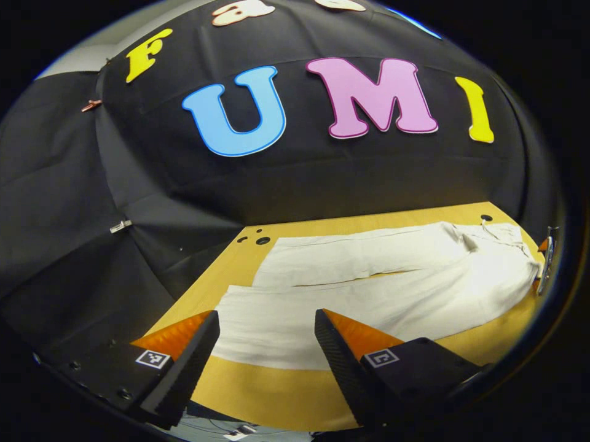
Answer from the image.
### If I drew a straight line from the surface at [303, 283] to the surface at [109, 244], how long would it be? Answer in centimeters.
77.5 cm.

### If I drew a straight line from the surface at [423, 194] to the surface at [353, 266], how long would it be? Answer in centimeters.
39.6 cm.

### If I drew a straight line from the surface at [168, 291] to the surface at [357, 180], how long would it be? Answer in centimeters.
97.3 cm.

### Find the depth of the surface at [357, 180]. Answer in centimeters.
58.6 cm.

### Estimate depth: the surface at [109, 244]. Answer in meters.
0.527 m.

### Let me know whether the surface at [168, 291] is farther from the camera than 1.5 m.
No.

